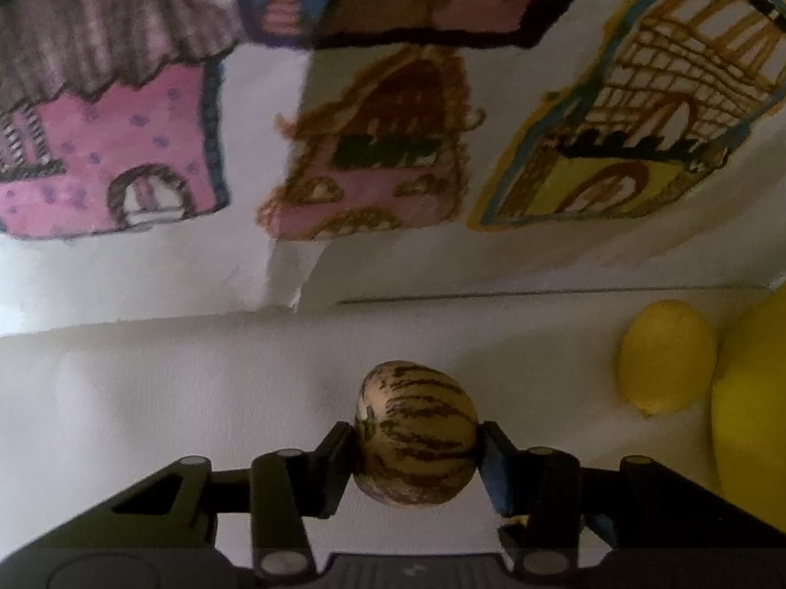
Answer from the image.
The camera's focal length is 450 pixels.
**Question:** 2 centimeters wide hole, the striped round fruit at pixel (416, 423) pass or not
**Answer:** no

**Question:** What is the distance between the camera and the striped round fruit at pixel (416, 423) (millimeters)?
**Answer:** 131 millimeters

